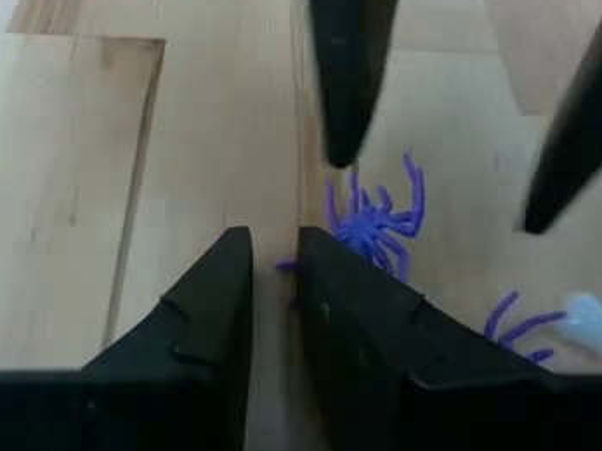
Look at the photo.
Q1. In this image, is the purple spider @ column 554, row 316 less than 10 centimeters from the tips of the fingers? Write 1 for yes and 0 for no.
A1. 1

